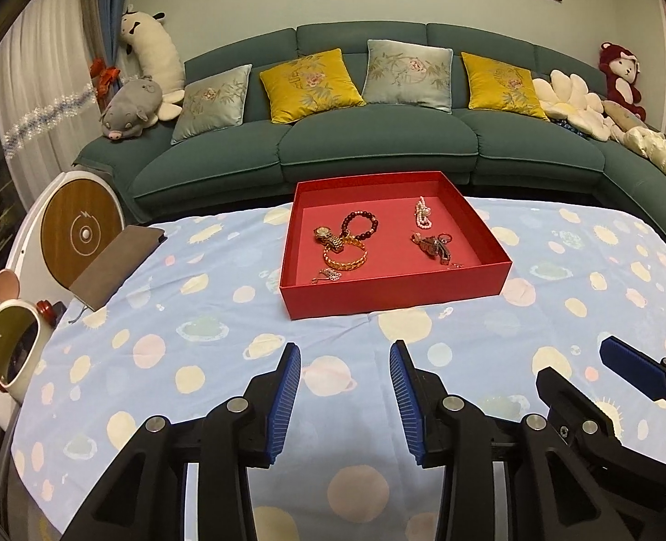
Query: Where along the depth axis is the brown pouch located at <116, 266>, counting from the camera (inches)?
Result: About 16.0 in
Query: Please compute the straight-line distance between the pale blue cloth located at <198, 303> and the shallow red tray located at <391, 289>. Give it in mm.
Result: About 239 mm
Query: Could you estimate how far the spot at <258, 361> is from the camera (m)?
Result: About 0.263 m
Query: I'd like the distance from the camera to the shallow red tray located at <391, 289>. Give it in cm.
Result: About 27.0 cm
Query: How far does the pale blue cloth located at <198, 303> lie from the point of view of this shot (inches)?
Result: About 13.1 in
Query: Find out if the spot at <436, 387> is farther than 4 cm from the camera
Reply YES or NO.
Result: YES
